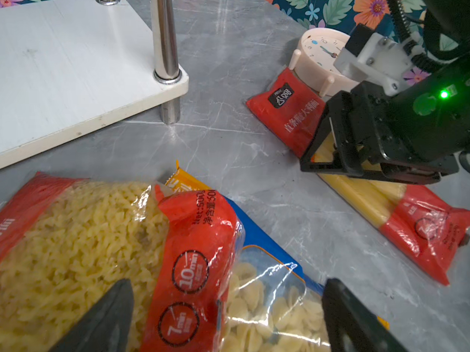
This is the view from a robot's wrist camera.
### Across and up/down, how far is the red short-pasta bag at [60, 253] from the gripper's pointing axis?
To center the red short-pasta bag at [60, 253] on the tool axis, the gripper moves 10.6 centimetres to the left and 3.8 centimetres down.

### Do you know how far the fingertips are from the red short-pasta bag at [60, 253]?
About 12.5 centimetres from the red short-pasta bag at [60, 253].

